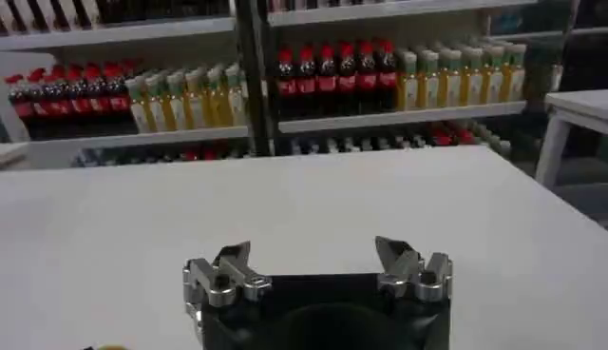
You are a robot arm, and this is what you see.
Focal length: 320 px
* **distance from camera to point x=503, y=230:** 0.386 m
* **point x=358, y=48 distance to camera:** 1.092 m
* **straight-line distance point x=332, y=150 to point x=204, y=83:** 0.532 m
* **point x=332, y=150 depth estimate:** 1.204 m
